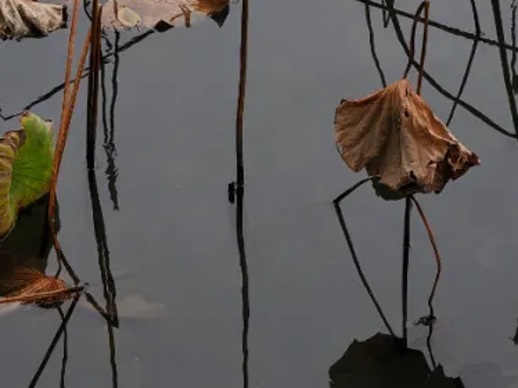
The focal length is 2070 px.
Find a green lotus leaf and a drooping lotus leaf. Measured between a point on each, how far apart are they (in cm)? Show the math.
Green lotus leaf: pixel (15, 173), depth ≈ 309.6 cm
Drooping lotus leaf: pixel (399, 142), depth ≈ 300.8 cm
Gap across the image ≈ 56.5 cm
Depth gap = 309.6 - 300.8 = 8.8 cm
Total distance = √(gap across the image² + depth gap²) = √(56.5² + 8.8²) = 57.2 cm
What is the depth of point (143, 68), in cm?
354.0
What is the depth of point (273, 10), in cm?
364.4
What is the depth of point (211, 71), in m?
3.518
